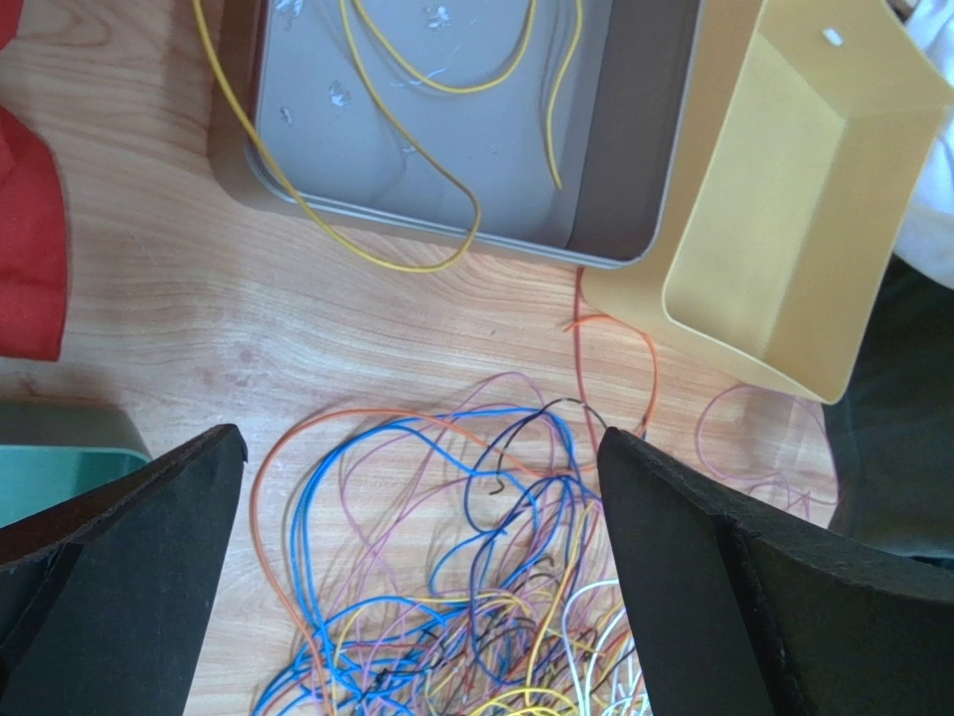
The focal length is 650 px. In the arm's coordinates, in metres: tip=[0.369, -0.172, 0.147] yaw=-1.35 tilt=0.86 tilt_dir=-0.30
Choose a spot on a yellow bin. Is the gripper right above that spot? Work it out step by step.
Yellow bin: pixel (822, 100)
Going straight down, the gripper lands at: (256, 363)
Error right in the image ≈ 0.374 m
Error up in the image ≈ 0.150 m
Image right, in the arm's axes = (cos(yaw), sin(yaw)) = (cos(-1.35), sin(-1.35)) = (0.219, -0.976)
Image up, in the arm's axes = (-sin(yaw), cos(yaw)) = (0.976, 0.219)
Move = error right × image right + error up × image up = 0.374 × (0.219, -0.976) + 0.150 × (0.976, 0.219) = (0.228, -0.332) m
Goal = tip + move = (0.369, -0.172) + (0.228, -0.332) = (0.597, -0.504) m
Distance to move = √(0.228² + (-0.332)²) = 0.403 m
Lined up (within 0.02 m)? 0.403 ≥ 0.02, so no
